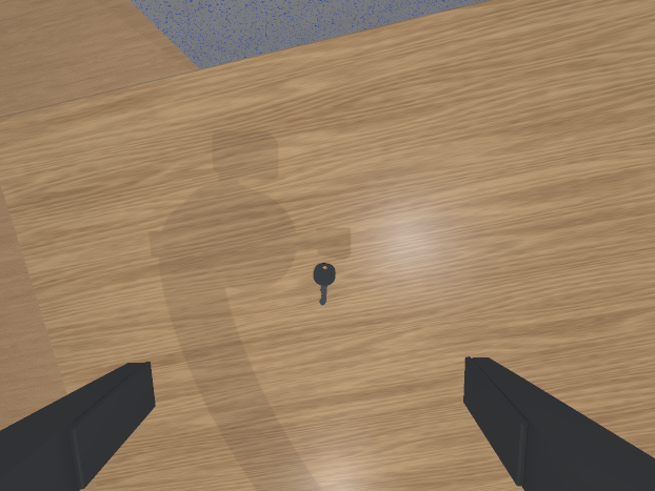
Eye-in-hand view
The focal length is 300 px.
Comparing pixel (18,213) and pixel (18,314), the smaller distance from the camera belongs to pixel (18,213).
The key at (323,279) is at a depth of 26.7 cm.
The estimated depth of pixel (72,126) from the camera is 26.4 cm.
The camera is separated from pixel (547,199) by 25.4 cm.
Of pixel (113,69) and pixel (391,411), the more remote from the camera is pixel (113,69).
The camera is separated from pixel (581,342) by 26.8 cm.
